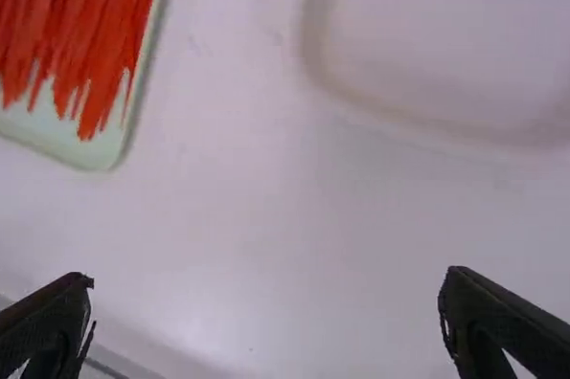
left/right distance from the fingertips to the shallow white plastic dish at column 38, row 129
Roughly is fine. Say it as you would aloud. two hundred millimetres to the left
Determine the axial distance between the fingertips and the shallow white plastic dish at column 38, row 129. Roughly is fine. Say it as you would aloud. two hundred thirty-two millimetres
